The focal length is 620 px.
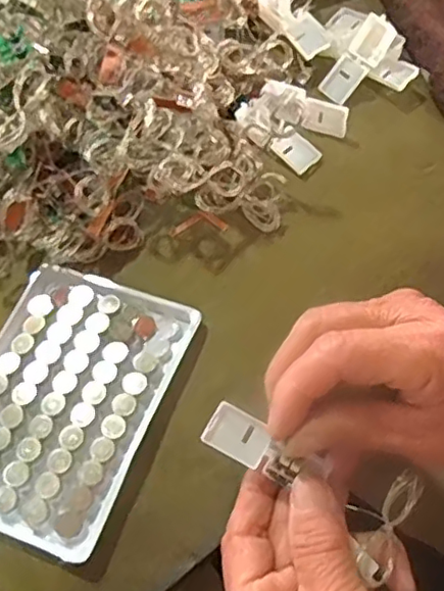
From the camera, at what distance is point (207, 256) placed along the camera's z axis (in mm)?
344

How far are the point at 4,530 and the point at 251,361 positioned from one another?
0.14 meters

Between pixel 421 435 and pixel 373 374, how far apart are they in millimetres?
37

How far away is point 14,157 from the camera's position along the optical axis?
0.34 m

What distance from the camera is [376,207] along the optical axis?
35.3cm

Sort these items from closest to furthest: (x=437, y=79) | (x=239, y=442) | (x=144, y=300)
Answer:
(x=239, y=442)
(x=144, y=300)
(x=437, y=79)

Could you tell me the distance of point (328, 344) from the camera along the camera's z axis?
0.23 m

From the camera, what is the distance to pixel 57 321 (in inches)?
12.85

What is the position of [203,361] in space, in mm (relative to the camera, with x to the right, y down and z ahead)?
(-9, 34, 315)

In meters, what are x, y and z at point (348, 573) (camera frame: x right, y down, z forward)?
(0.047, 0.104, 0.221)

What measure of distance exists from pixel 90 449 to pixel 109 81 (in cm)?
20.2

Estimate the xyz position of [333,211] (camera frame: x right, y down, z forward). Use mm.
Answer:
(64, -48, 352)

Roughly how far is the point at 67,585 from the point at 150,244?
177mm

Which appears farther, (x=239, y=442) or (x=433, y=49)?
(x=433, y=49)

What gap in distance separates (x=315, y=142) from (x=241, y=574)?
25.0 cm

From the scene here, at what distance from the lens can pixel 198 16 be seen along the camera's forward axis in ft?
1.22

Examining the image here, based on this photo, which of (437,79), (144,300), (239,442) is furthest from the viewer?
(437,79)

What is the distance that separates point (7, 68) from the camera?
33.8cm

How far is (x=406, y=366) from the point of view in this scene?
0.22 m

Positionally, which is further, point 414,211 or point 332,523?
point 414,211

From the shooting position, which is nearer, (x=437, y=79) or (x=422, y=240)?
(x=422, y=240)

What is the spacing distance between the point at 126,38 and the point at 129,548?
0.27 m

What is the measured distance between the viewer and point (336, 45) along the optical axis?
393 millimetres
